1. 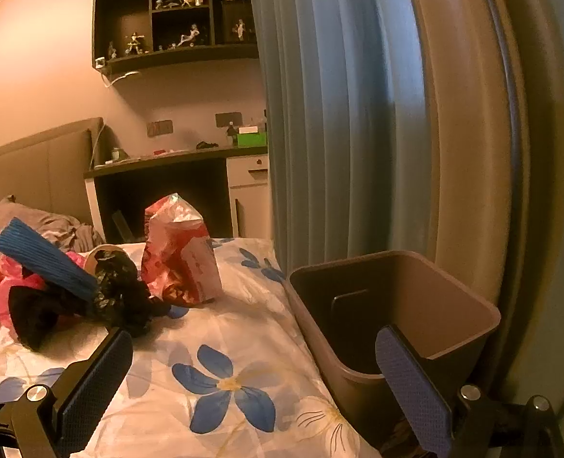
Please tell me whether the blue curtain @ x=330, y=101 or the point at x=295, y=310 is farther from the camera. blue curtain @ x=330, y=101
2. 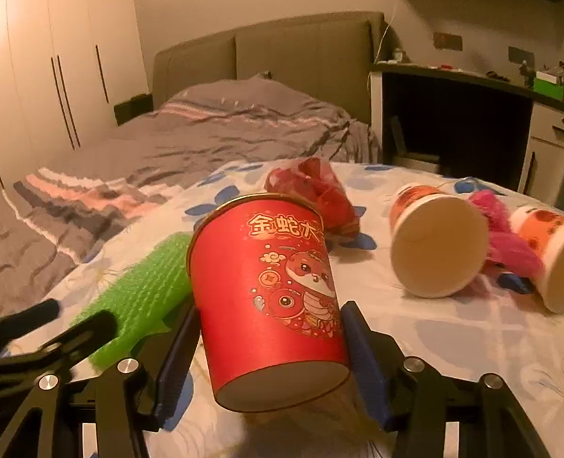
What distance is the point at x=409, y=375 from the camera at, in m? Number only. 0.067
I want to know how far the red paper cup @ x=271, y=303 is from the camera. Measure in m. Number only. 0.096
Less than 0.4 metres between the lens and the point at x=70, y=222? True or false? false
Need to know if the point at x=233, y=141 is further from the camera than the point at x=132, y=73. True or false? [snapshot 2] false
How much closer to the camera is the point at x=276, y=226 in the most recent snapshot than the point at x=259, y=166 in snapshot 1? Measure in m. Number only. 1.322
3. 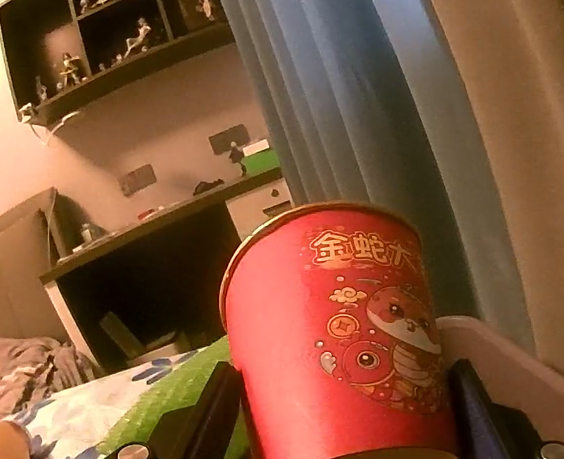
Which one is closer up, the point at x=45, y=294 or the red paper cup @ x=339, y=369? red paper cup @ x=339, y=369
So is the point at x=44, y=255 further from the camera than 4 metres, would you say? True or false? false
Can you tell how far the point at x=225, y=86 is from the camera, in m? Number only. 1.875
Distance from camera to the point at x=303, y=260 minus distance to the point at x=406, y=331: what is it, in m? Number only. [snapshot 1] 0.692
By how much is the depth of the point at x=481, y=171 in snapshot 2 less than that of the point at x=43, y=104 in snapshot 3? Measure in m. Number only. 0.313
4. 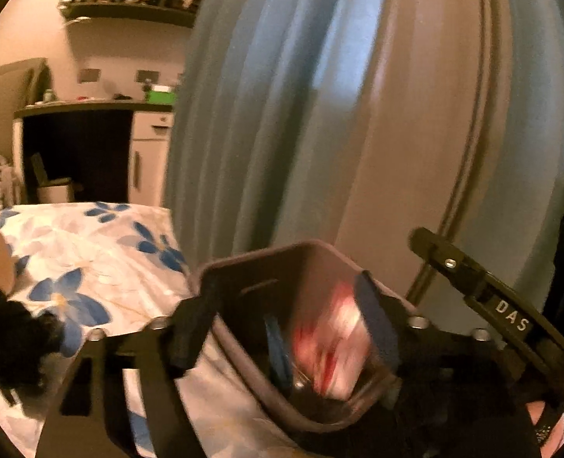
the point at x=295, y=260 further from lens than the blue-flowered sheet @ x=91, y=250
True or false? true
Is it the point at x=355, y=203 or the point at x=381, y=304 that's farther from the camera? point at x=355, y=203
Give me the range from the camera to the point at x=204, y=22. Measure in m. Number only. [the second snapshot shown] 1.768
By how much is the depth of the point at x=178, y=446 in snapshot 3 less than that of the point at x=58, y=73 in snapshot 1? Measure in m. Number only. 1.309
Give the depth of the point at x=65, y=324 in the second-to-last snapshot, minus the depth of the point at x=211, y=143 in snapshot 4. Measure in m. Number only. 0.632
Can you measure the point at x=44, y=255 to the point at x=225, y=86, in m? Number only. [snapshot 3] 1.081
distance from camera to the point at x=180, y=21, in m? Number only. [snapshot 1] 1.437
